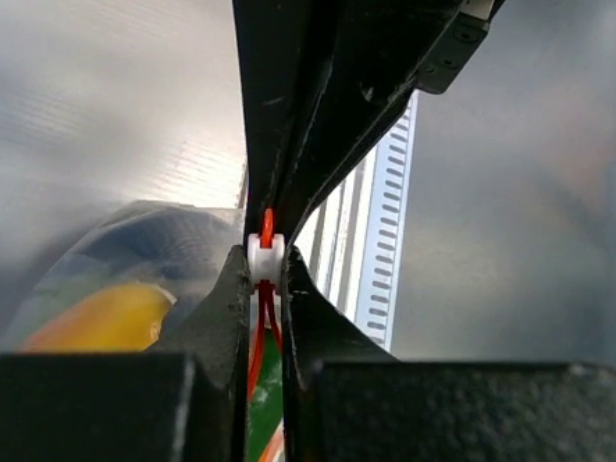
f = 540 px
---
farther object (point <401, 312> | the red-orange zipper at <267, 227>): Point <401, 312>.
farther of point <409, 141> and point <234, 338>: Point <409, 141>.
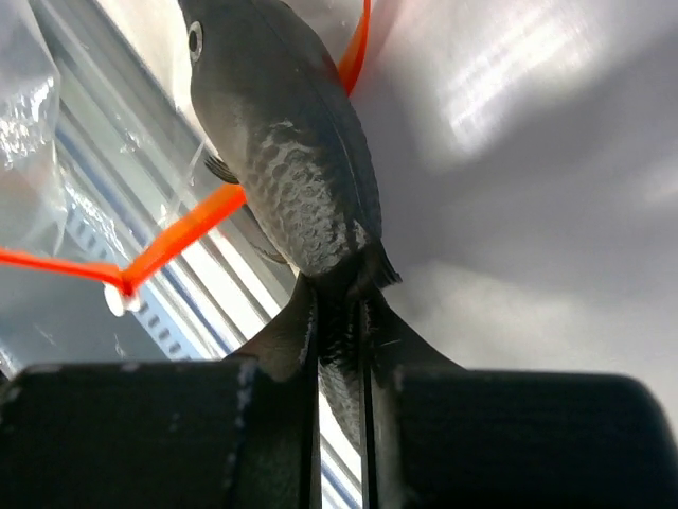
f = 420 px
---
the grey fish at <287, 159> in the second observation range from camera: 11.8 cm.
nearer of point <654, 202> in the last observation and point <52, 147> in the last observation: Point <654, 202> in the last observation.
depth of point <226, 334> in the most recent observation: 25.5 cm.
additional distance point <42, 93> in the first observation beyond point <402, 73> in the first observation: 21.5 cm.
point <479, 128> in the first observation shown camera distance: 55.6 cm.
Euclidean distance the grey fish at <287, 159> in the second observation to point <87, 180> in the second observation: 21.5 cm.
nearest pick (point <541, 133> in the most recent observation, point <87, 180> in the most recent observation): Point <541, 133> in the most recent observation.
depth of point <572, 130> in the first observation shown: 64.0 cm.
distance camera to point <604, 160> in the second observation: 12.2 cm.
